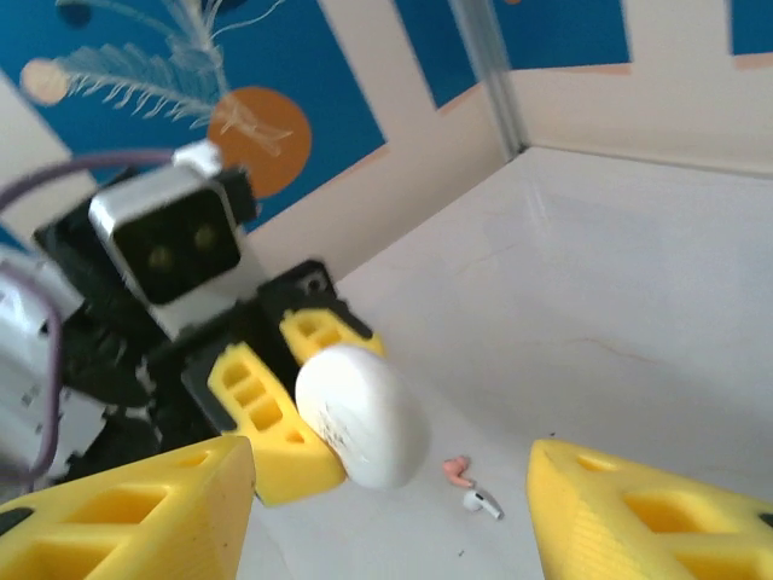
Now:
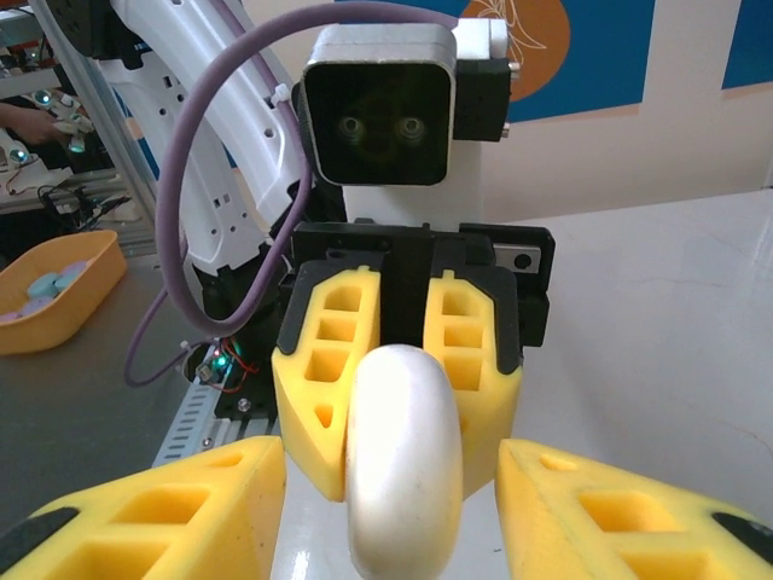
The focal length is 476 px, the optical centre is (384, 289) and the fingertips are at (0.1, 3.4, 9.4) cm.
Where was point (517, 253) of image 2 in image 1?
[307, 282]
